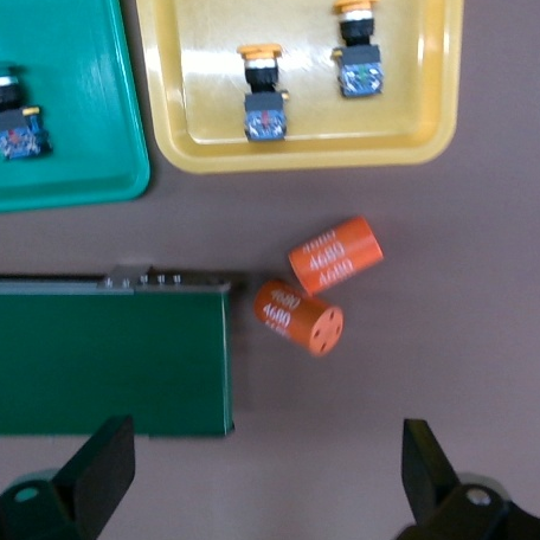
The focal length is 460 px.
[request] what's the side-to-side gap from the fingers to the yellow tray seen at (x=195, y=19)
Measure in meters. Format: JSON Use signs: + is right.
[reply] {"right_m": -0.079}
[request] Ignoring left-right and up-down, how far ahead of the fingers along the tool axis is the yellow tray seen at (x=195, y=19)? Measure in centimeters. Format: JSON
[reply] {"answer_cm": 26.2}
